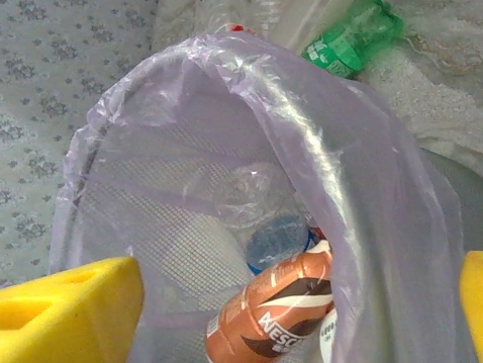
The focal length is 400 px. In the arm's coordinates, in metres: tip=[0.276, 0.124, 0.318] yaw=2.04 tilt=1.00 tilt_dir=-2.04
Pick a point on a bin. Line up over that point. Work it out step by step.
Bin: pixel (306, 123)
Where the gripper would land: (364, 268)
Error right in the picture ≈ -0.016 m
Error up in the picture ≈ 0.045 m
Picture right, in the arm's axes = (cos(yaw), sin(yaw)) = (cos(2.04), sin(2.04)) = (-0.452, 0.892)
Picture up, in the arm's axes = (-sin(yaw), cos(yaw)) = (-0.892, -0.452)
Move = error right × picture right + error up × picture up = -0.016 × (-0.452, 0.892) + 0.045 × (-0.892, -0.452) = (-0.033, -0.035) m
Goal = tip + move = (0.276, 0.124) + (-0.033, -0.035) = (0.243, 0.089) m
Length of the move = √((-0.033)² + (-0.035)²) = 0.048 m
Lined up to begin with (within 0.02 m)? 0.048 ≥ 0.02, so no
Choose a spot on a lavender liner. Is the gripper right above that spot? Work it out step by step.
Lavender liner: pixel (377, 214)
Where the gripper would land: (364, 268)
Error right in the picture ≈ -0.002 m
Error up in the picture ≈ 0.016 m
Picture right, in the arm's axes = (cos(yaw), sin(yaw)) = (cos(2.04), sin(2.04)) = (-0.452, 0.892)
Picture up, in the arm's axes = (-sin(yaw), cos(yaw)) = (-0.892, -0.452)
Move = error right × picture right + error up × picture up = -0.002 × (-0.452, 0.892) + 0.016 × (-0.892, -0.452) = (-0.013, -0.009) m
Goal = tip + move = (0.276, 0.124) + (-0.013, -0.009) = (0.263, 0.115) m
Length of the move = √((-0.013)² + (-0.009)²) = 0.016 m
Lined up (within 0.02 m)? 0.016 < 0.02, so yes
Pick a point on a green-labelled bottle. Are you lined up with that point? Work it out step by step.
Green-labelled bottle: pixel (352, 42)
Where the gripper would land: (364, 268)
Error right in the picture ≈ -0.147 m
Error up in the picture ≈ 0.216 m
Picture right, in the arm's axes = (cos(yaw), sin(yaw)) = (cos(2.04), sin(2.04)) = (-0.452, 0.892)
Picture up, in the arm's axes = (-sin(yaw), cos(yaw)) = (-0.892, -0.452)
Move = error right × picture right + error up × picture up = -0.147 × (-0.452, 0.892) + 0.216 × (-0.892, -0.452) = (-0.126, -0.229) m
Goal = tip + move = (0.276, 0.124) + (-0.126, -0.229) = (0.150, -0.105) m
Length of the move = √((-0.126)² + (-0.229)²) = 0.261 m
Lined up (within 0.02 m)? 0.261 ≥ 0.02, so no
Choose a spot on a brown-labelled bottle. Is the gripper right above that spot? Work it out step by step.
Brown-labelled bottle: pixel (271, 310)
Where the gripper would land: (364, 268)
Error right in the picture ≈ -0.151 m
Error up in the picture ≈ -0.035 m
Picture right, in the arm's axes = (cos(yaw), sin(yaw)) = (cos(2.04), sin(2.04)) = (-0.452, 0.892)
Picture up, in the arm's axes = (-sin(yaw), cos(yaw)) = (-0.892, -0.452)
Move = error right × picture right + error up × picture up = -0.151 × (-0.452, 0.892) + (-0.035) × (-0.892, -0.452) = (0.099, -0.119) m
Goal = tip + move = (0.276, 0.124) + (0.099, -0.119) = (0.375, 0.005) m
Length of the move = √(0.099² + (-0.119)²) = 0.155 m
Lined up (within 0.02 m)? 0.155 ≥ 0.02, so no
